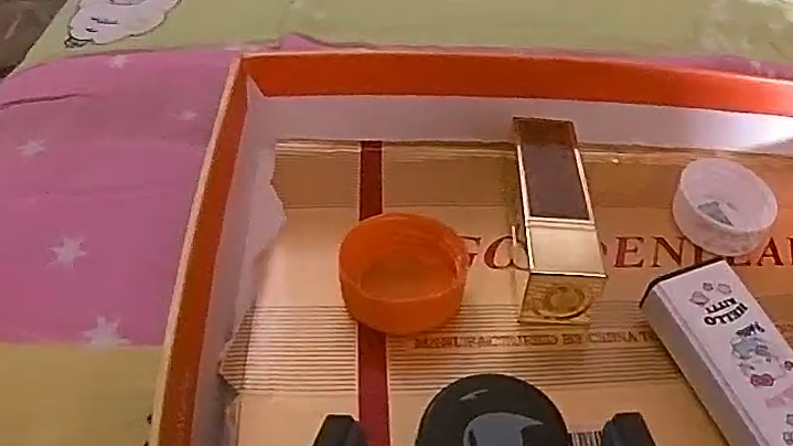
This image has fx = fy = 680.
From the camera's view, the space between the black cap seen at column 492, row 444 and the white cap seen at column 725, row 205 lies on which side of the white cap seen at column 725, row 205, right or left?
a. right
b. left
b.

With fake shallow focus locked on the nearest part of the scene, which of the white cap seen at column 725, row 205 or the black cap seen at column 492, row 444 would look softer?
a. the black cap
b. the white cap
b.

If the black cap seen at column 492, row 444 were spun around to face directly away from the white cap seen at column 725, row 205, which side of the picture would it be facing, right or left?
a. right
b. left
b.

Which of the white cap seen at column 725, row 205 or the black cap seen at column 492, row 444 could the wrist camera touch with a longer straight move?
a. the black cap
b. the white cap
b.

